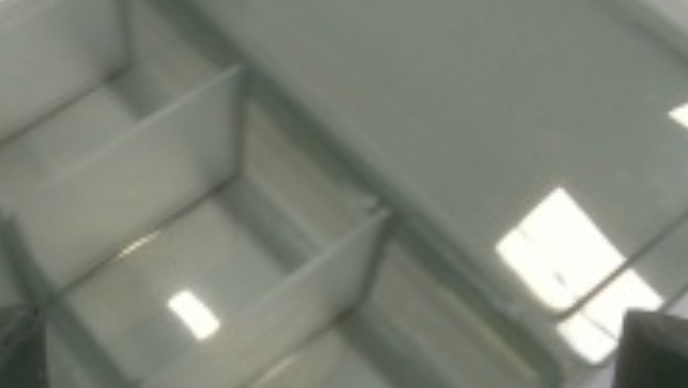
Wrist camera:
Query: Pixel (605, 21) closer than pixel (51, 297)? True or false?
Result: false
Query: whether pixel (636, 78) is farther from the viewer than pixel (1, 36)
True or false?
Result: true
Query: What's the camera's distance to pixel (482, 243)? In m, please.
Result: 0.221 m
Query: From where this photo was taken, how far away is pixel (447, 113)? In m, please.
Result: 0.244 m
